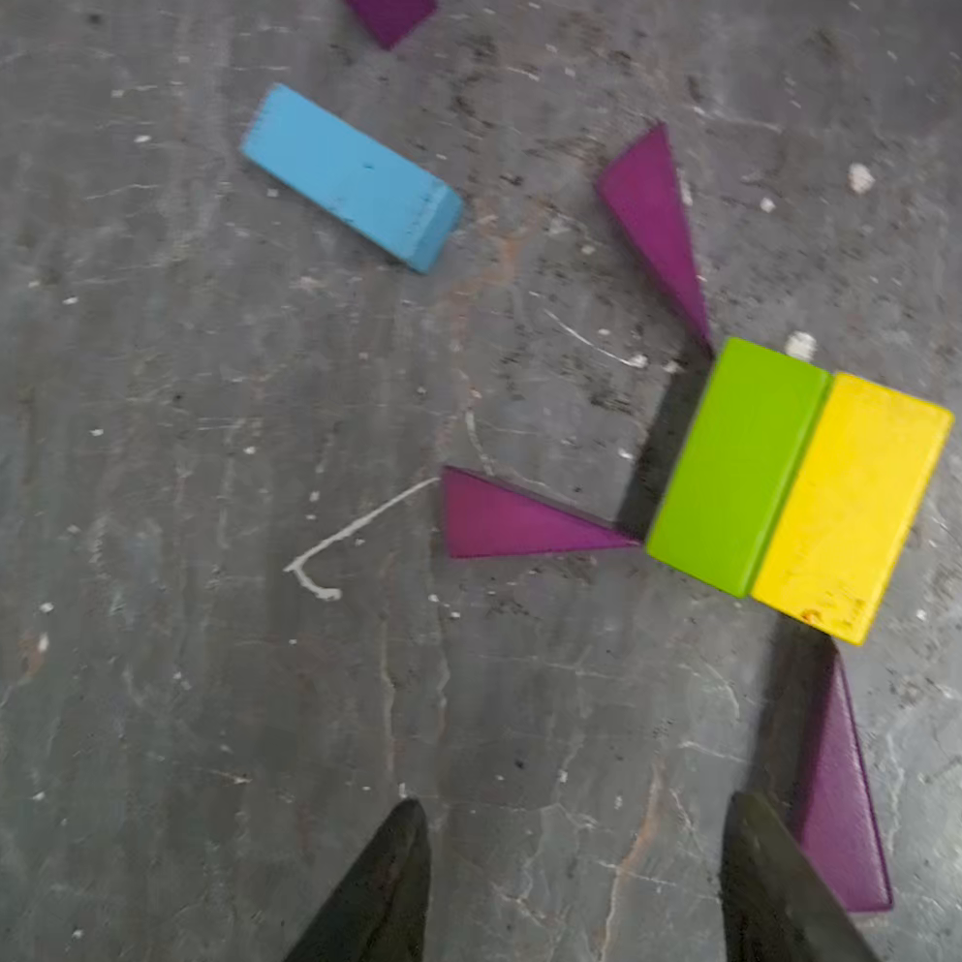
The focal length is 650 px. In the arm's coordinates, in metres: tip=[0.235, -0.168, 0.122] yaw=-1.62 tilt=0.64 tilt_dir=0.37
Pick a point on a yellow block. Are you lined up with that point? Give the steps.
Yellow block: pixel (876, 445)
Going straight down, the gripper lands at: (677, 690)
Gap right in the image ≈ 0.055 m
Gap up in the image ≈ 0.065 m
Image right, in the arm's axes = (cos(yaw), sin(yaw)) = (cos(-1.62), sin(-1.62)) = (-0.049, -0.999)
Image up, in the arm's axes = (-sin(yaw), cos(yaw)) = (0.999, -0.049)
Move = gap right · image right + gap up · image up = 0.055 · (-0.049, -0.999) + 0.065 · (0.999, -0.049) = (0.062, -0.058) m
Goal = tip + move = (0.235, -0.168) + (0.062, -0.058) = (0.297, -0.226) m
Distance to move = √(0.062² + (-0.058)²) = 0.085 m
Lined up (within 0.02 m)? 0.085 ≥ 0.02, so no
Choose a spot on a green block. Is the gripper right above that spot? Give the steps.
Green block: pixel (765, 392)
Going straight down, the gripper lands at: (677, 690)
Gap right in the image ≈ 0.029 m
Gap up in the image ≈ 0.079 m
Image right, in the arm's axes = (cos(yaw), sin(yaw)) = (cos(-1.62), sin(-1.62)) = (-0.049, -0.999)
Image up, in the arm's axes = (-sin(yaw), cos(yaw)) = (0.999, -0.049)
Move = gap right · image right + gap up · image up = 0.029 · (-0.049, -0.999) + 0.079 · (0.999, -0.049) = (0.077, -0.033) m
Goal = tip + move = (0.235, -0.168) + (0.077, -0.033) = (0.312, -0.201) m
Distance to move = √(0.077² + (-0.033)²) = 0.084 m
Lined up (within 0.02 m)? 0.084 ≥ 0.02, so no
